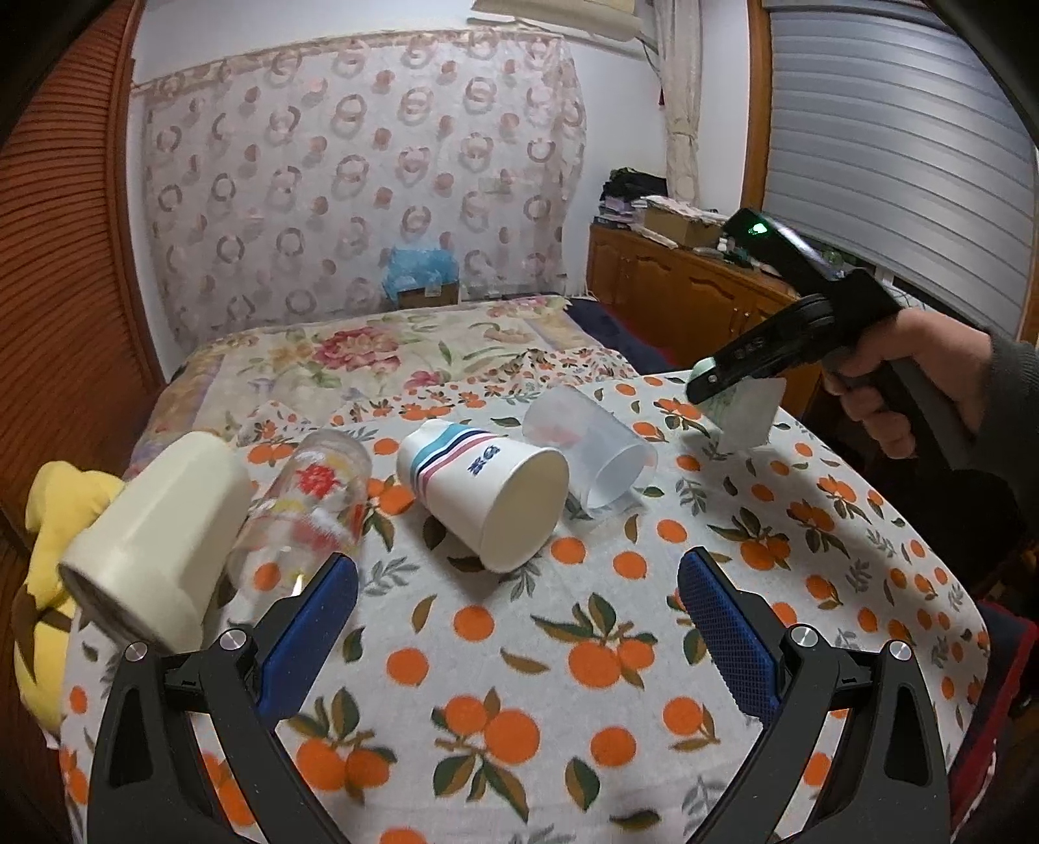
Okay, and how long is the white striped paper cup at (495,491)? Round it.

Around 4 in.

